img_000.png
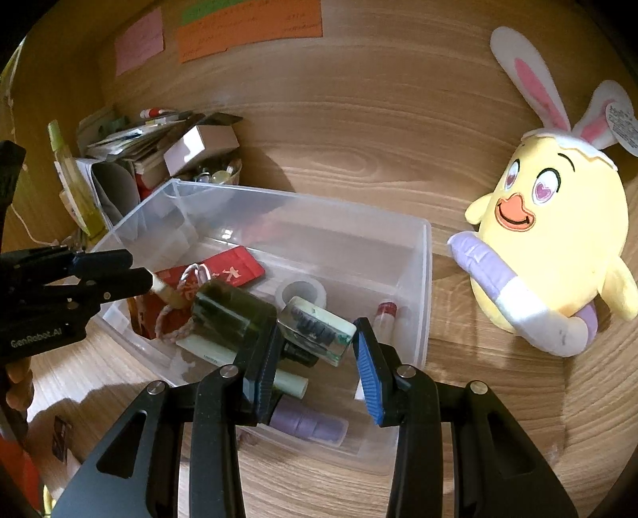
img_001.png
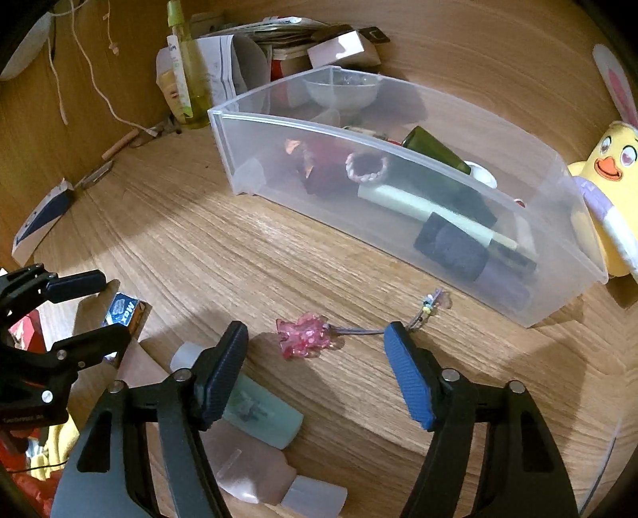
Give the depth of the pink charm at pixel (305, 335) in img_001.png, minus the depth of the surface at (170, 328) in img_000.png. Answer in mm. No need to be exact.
-51 mm
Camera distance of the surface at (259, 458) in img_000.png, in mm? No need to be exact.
122 mm
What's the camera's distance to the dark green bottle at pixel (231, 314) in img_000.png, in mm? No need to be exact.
154 mm
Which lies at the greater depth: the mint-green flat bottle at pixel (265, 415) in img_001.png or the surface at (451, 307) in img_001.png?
The surface at (451, 307) in img_001.png
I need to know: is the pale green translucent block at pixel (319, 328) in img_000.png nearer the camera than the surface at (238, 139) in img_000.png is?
Yes
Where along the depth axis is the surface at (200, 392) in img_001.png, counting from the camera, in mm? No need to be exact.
66 mm
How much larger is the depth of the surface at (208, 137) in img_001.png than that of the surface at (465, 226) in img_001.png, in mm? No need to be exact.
170 mm
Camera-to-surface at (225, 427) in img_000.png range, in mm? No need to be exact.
51 mm
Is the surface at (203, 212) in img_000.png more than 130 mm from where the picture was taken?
Yes
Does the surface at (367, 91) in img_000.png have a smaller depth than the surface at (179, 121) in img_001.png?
Yes
